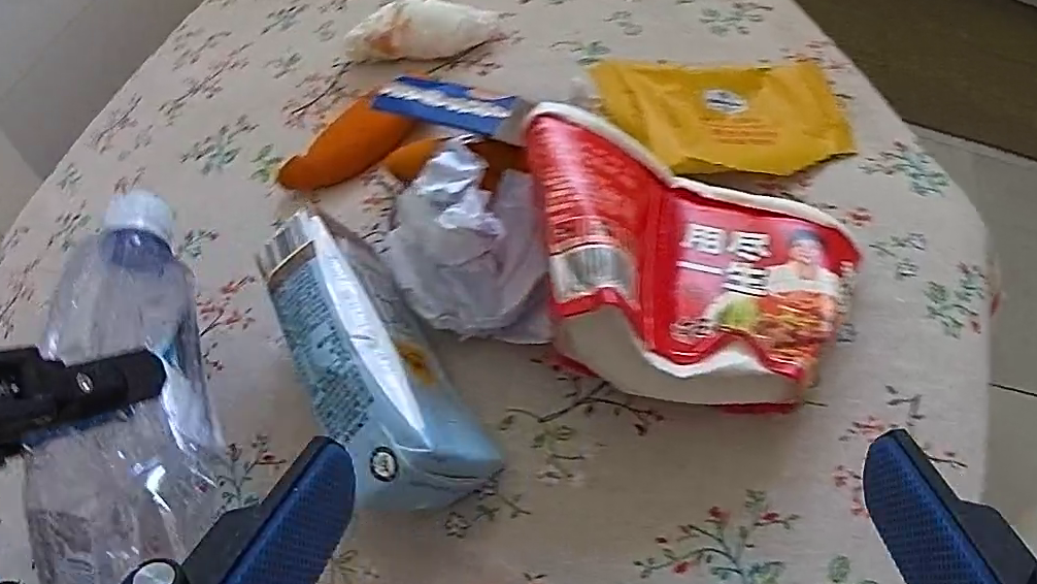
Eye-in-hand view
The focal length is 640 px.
Measuring each object's horizontal distance from the right edge of the image, which is closer, the crushed red noodle cup or the white wrapper?
a: the crushed red noodle cup
b: the white wrapper
a
Measuring distance in pixels from the image's bottom edge, which of the yellow packet near [726, 117] or the crushed red noodle cup is farther?
a: the crushed red noodle cup
b: the yellow packet
b
After spinning the image a half circle, would the crushed red noodle cup lie right or left of centre?
a: left
b: right
a
If the white wrapper stays put and the yellow packet near [726, 117] is nudged so they separate, which way is the yellow packet near [726, 117] nudged, right or left, as the camera sees it?
a: left
b: right
b
If the yellow packet near [726, 117] were slid straight up to the top edge of the photo, would it still be in the right half?
a: yes
b: no
a
